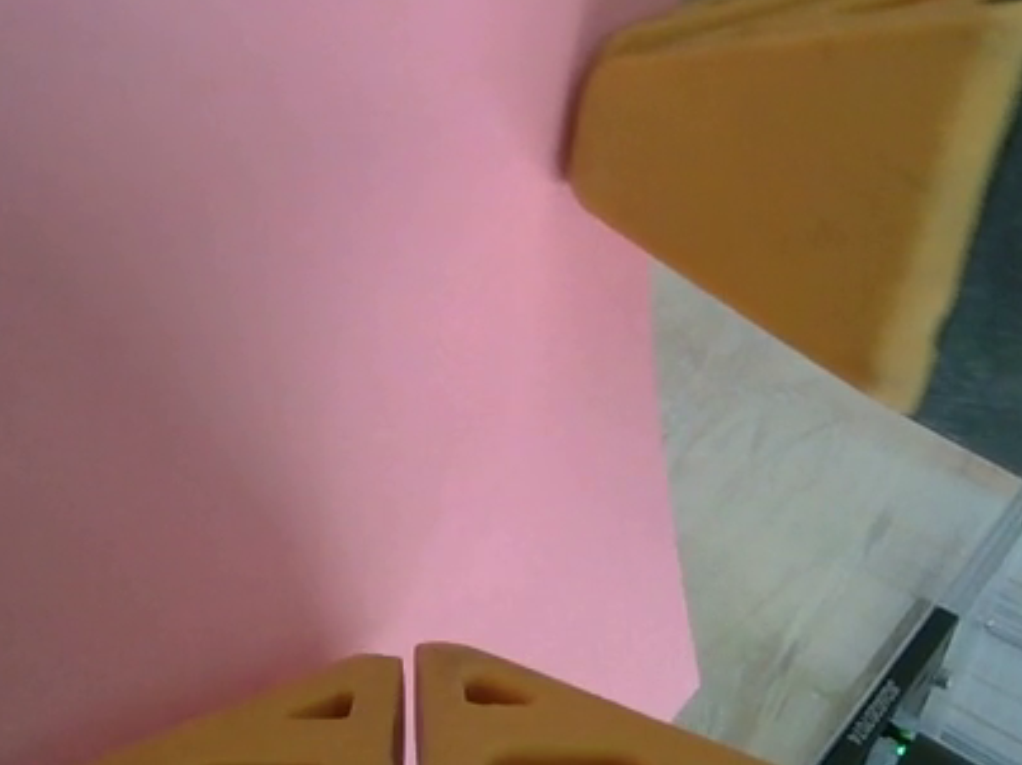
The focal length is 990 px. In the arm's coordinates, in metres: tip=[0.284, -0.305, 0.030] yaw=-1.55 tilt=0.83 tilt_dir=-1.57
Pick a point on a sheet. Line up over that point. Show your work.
Sheet: pixel (150, 183)
Going straight down, the gripper lands at: (309, 622)
Error right in the image ≈ -0.014 m
Error up in the image ≈ 0.050 m
Image right, in the arm's axes = (cos(yaw), sin(yaw)) = (cos(-1.55), sin(-1.55)) = (0.021, -1.000)
Image up, in the arm's axes = (-sin(yaw), cos(yaw)) = (1.000, 0.021)
Move = error right × image right + error up × image up = -0.014 × (0.021, -1.000) + 0.050 × (1.000, 0.021) = (0.050, 0.015) m
Target = tip + move = (0.284, -0.305) + (0.050, 0.015) = (0.334, -0.290) m
Length of the move = √(0.050² + 0.015²) = 0.052 m
Lined up before moving (within 0.02 m)? 0.052 ≥ 0.02, so no
